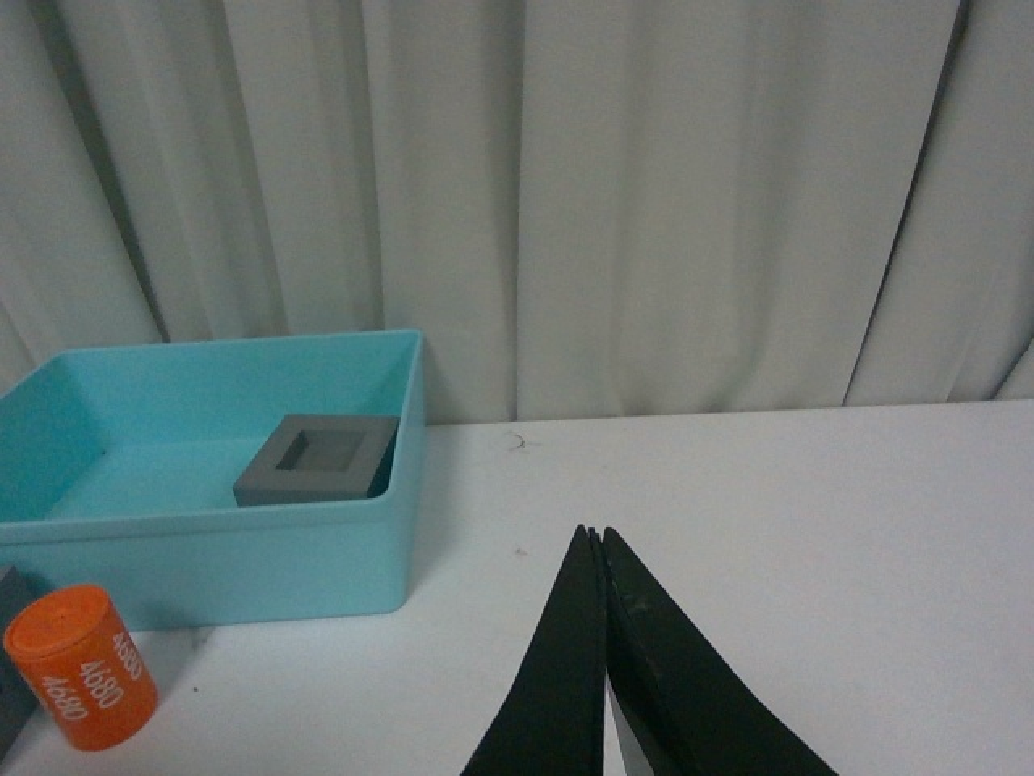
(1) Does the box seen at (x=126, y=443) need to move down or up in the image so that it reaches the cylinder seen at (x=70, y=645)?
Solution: down
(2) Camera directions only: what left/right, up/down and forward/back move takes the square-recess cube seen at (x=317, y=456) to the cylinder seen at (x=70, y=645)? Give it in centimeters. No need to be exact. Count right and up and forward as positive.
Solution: (-8, -8, -14)
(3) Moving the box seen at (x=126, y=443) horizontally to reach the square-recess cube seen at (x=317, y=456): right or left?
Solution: right
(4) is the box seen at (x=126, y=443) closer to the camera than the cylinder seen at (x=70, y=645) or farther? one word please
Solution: farther
